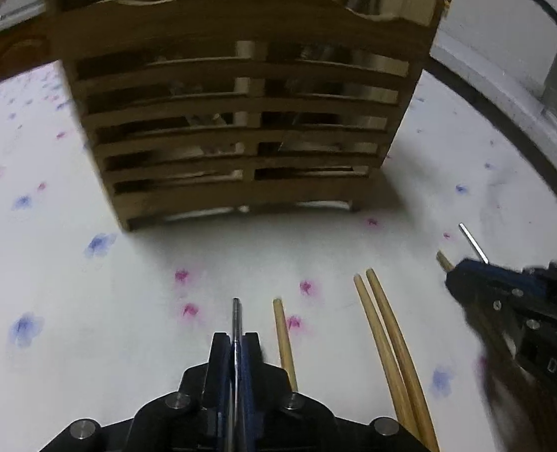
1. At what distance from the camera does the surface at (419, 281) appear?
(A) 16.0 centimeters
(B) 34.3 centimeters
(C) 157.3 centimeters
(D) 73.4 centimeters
(A) 16.0 centimeters
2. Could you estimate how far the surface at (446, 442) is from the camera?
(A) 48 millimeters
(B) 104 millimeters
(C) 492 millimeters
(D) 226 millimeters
(B) 104 millimeters
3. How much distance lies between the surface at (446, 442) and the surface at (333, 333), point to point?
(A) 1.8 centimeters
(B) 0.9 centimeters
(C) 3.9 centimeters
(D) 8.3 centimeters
(D) 8.3 centimeters
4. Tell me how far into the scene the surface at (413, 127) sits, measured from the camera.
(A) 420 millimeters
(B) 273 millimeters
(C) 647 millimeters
(B) 273 millimeters
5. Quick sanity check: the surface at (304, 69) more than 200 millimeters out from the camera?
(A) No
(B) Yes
(A) No
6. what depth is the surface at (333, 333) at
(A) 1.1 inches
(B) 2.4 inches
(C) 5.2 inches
(C) 5.2 inches
